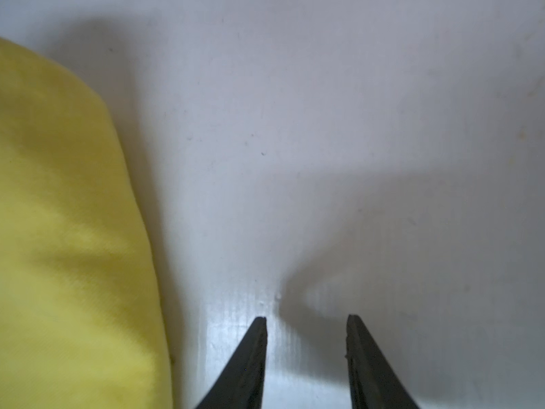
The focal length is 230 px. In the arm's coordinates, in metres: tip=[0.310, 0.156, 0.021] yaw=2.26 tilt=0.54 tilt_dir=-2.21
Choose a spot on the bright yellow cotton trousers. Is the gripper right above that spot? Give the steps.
Bright yellow cotton trousers: at (69, 341)
Going straight down, the gripper lands at: (306, 319)
Error right in the image ≈ -0.098 m
Error up in the image ≈ -0.006 m
Image right, in the arm's axes = (cos(yaw), sin(yaw)) = (cos(2.26), sin(2.26)) = (-0.636, 0.772)
Image up, in the arm's axes = (-sin(yaw), cos(yaw)) = (-0.772, -0.636)
Move = error right · image right + error up · image up = -0.098 · (-0.636, 0.772) + (-0.006) · (-0.772, -0.636) = (0.067, -0.072) m
Target = tip + move = (0.310, 0.156) + (0.067, -0.072) = (0.377, 0.084) m
Distance to move = √(0.067² + (-0.072)²) = 0.098 m
Lined up (within 0.02 m)? 0.098 ≥ 0.02, so no
